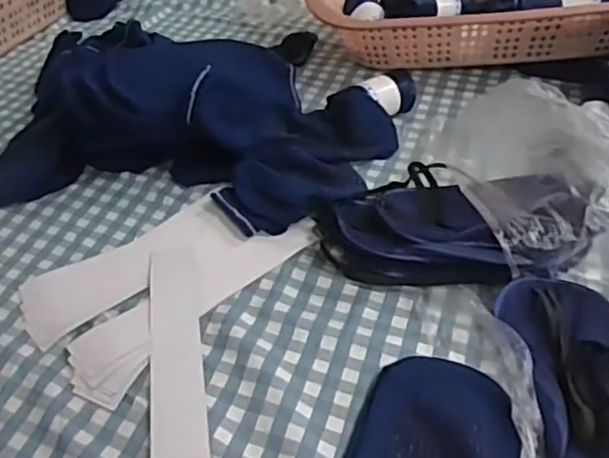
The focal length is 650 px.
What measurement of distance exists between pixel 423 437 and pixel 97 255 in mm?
284

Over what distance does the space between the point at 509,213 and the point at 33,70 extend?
0.592 metres

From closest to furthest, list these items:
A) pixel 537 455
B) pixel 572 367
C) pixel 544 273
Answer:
pixel 537 455
pixel 572 367
pixel 544 273

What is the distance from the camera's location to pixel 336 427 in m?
0.405

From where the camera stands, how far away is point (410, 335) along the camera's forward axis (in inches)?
17.94

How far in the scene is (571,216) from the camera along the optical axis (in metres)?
0.469

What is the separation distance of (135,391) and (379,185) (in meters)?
0.284

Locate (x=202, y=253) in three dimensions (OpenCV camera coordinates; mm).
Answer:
(-82, 19, 514)

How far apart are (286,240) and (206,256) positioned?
66 millimetres

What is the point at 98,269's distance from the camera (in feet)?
1.656

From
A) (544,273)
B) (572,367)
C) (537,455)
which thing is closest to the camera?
(537,455)

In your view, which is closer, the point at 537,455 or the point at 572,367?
the point at 537,455

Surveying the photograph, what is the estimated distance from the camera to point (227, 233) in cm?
52.9

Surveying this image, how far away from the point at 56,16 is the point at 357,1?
0.425m

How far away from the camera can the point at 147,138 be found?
1.899 ft

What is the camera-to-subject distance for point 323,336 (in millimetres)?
455

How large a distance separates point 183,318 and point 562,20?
467 millimetres

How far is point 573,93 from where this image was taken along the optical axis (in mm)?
707

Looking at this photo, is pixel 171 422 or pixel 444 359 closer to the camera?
pixel 171 422

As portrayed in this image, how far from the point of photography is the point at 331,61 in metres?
0.765

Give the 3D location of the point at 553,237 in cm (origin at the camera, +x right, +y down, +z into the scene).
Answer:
(16.8, 0.4, 46.3)

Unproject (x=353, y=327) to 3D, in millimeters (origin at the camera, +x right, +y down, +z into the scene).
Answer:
(32, 66, 462)
